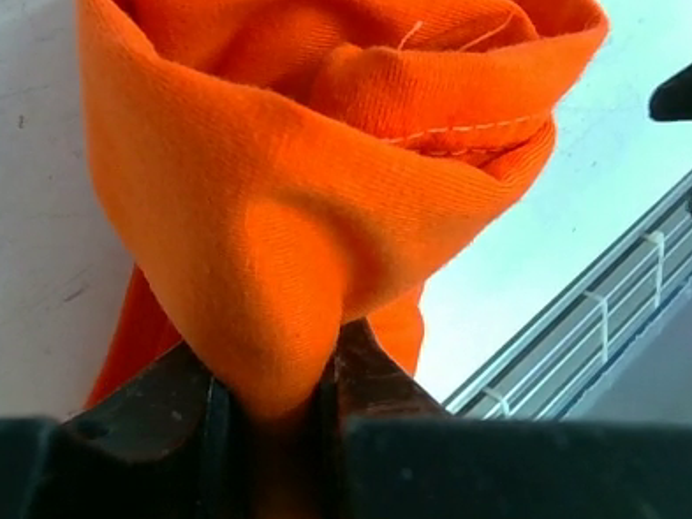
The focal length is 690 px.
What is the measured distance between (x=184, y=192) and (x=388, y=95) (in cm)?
3.1

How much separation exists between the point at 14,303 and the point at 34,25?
0.074m

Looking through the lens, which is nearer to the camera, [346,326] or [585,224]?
[346,326]

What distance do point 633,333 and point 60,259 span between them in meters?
0.430

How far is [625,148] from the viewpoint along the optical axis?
0.387 metres

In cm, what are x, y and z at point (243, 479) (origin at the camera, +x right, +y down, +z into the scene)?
(-1.6, 3.4, 10.7)

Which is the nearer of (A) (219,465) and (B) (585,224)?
(A) (219,465)

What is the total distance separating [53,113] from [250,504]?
0.116m

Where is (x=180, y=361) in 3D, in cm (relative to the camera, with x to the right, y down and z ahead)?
(-2.4, 1.5, 10.1)

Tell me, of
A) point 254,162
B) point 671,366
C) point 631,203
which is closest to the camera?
point 254,162

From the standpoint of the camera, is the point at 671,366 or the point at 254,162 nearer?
the point at 254,162

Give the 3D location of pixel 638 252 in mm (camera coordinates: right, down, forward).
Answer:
(194, -5, 466)

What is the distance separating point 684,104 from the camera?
0.713 feet

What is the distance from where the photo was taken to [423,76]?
0.095 metres

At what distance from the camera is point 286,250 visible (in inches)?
3.54

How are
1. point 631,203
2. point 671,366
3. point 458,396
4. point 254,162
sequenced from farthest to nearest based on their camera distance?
point 671,366 > point 631,203 > point 458,396 > point 254,162

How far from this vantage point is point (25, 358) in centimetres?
19.4

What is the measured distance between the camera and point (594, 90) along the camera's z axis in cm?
34.1

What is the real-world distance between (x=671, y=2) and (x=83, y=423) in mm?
377

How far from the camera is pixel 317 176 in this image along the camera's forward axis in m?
0.086

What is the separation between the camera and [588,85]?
0.335 metres

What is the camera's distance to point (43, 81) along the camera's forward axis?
167mm
